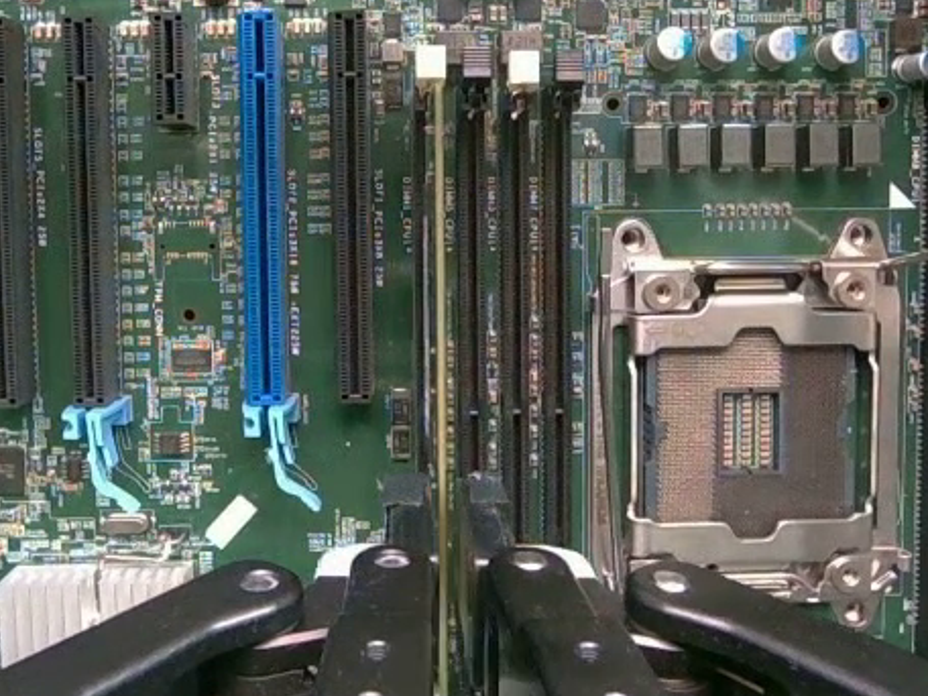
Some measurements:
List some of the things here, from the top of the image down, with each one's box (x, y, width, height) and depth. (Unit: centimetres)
- black PCIe slot: [328, 10, 46, 393], 18.6 cm
- black PCIe slot: [63, 18, 55, 387], 18.4 cm
- cylindrical capacitor: [753, 26, 45, 45], 18.6 cm
- cylindrical capacitor: [645, 26, 47, 45], 18.6 cm
- cylindrical capacitor: [814, 28, 47, 43], 18.6 cm
- cylindrical capacitor: [696, 28, 47, 43], 18.6 cm

